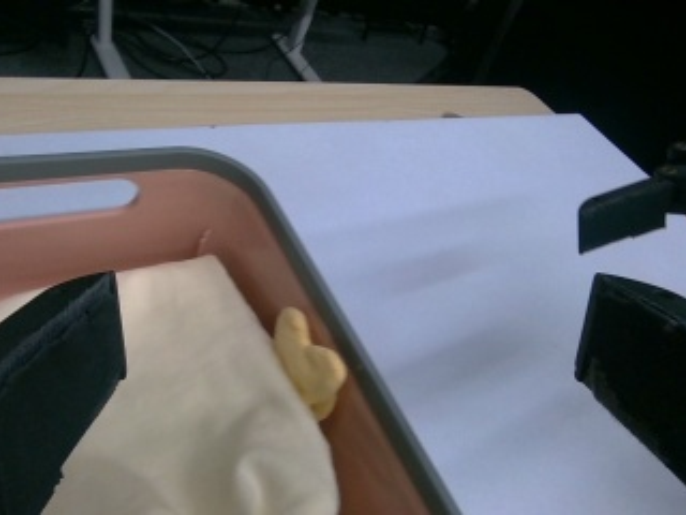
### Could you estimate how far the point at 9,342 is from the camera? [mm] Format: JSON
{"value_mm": 58}

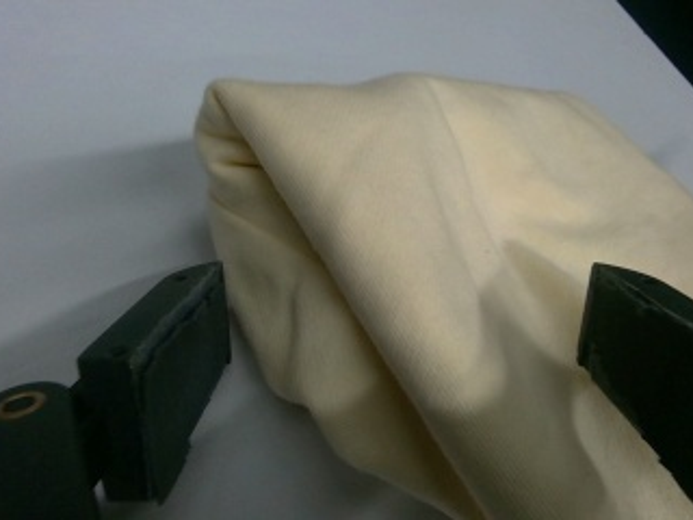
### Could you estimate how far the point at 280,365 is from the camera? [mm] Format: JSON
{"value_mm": 96}

